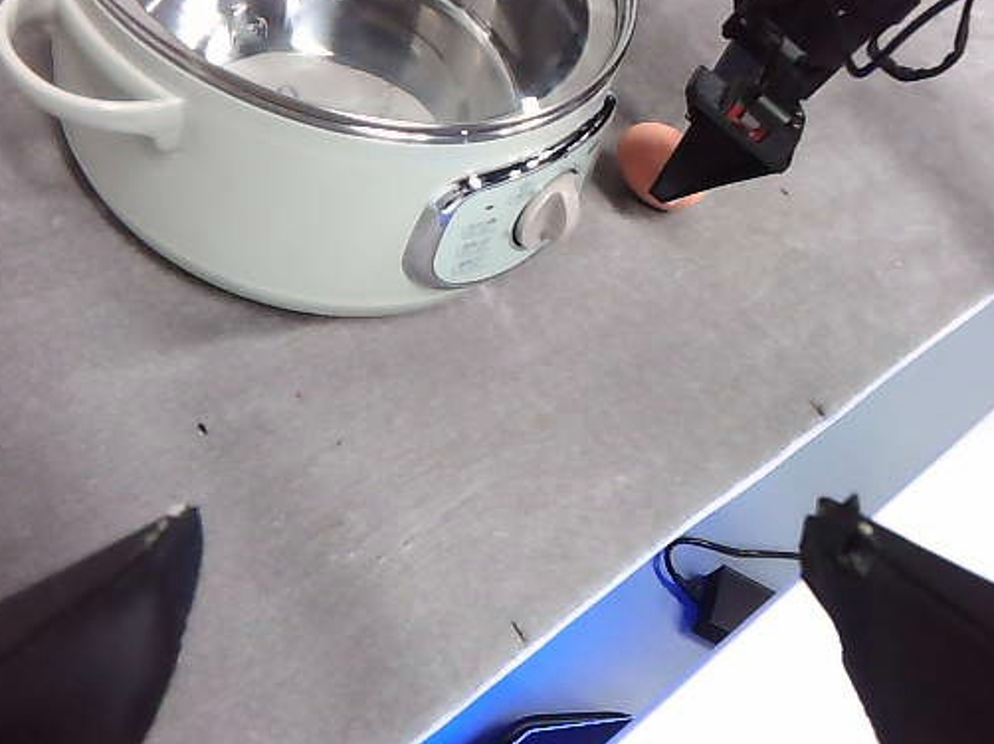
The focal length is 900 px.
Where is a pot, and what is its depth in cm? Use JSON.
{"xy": [385, 28], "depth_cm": 48.8}
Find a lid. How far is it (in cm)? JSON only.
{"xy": [464, 22], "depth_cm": 48.4}
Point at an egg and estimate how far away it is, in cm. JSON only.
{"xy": [648, 143], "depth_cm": 52.7}
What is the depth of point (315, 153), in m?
0.32
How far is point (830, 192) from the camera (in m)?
0.60
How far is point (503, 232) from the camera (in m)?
0.39
